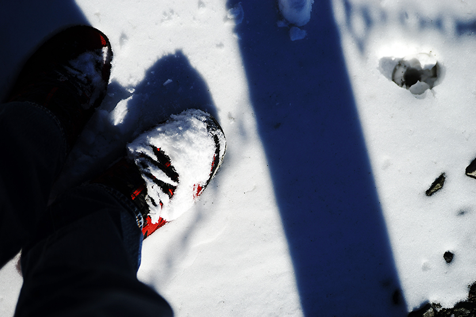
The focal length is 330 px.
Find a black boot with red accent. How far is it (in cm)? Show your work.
Pixel: (168, 167)
Endpoints: (133, 202), (216, 121)
Apparent size = √((216 − 133)² + (202 − 121)²) = 116 px
Actual size ≈ 17.1 cm
Distance = focal length × actual size ÷ apparent size = 330 × 17.1 ÷ 116 = 48.6 cm
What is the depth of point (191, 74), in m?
0.52
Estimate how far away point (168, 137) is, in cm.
48.8
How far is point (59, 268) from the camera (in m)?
0.34
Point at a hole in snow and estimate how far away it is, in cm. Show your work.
Pixel: (412, 72)
Endpoints: (380, 67), (440, 76)
Apparent size = √((440 − 380)² + (76 − 67)²) = 61 px
Actual size ≈ 9.4 cm
Distance = focal length × actual size ÷ apparent size = 330 × 9.4 ÷ 61 = 50.9 cm
